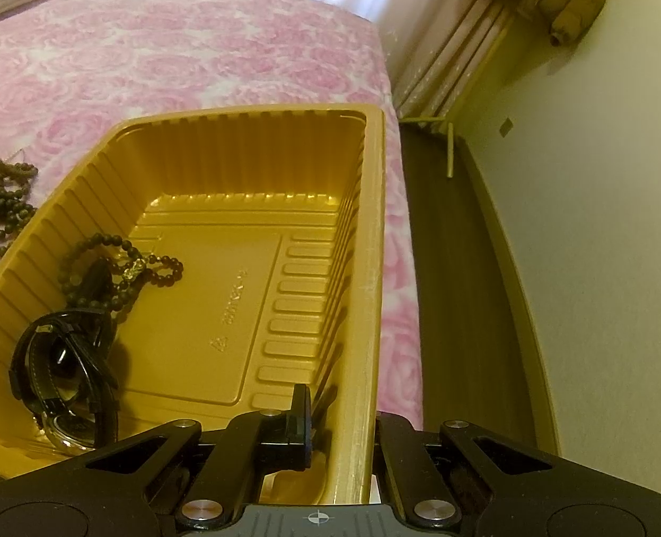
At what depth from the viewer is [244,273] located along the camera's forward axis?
0.784 feet

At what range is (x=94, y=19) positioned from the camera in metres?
0.557

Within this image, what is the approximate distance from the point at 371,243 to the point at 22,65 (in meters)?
0.583

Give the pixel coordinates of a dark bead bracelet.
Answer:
(123, 273)

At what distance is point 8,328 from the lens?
6.26 inches

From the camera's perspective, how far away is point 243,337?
0.207m

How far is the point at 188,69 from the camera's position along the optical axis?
49.8 cm

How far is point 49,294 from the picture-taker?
19.4cm

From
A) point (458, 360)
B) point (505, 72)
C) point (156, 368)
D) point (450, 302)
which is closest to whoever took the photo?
point (156, 368)

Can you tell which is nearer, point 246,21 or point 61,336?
point 61,336

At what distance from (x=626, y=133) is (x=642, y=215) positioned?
0.314 m

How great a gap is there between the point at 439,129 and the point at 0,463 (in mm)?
2097

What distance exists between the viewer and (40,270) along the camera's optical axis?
190 mm

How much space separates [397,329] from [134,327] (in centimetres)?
19.4

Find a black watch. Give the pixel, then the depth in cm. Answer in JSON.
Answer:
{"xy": [64, 358], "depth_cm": 16.2}

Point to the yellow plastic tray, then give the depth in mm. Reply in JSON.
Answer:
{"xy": [366, 251], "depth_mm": 155}

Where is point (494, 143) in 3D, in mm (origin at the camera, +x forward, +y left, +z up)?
(1780, -808, 629)

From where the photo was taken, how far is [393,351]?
28.9 centimetres

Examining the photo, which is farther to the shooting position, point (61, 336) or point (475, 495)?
point (61, 336)

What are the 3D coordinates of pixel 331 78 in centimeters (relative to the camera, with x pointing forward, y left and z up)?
(61.0, -0.3, 31.9)
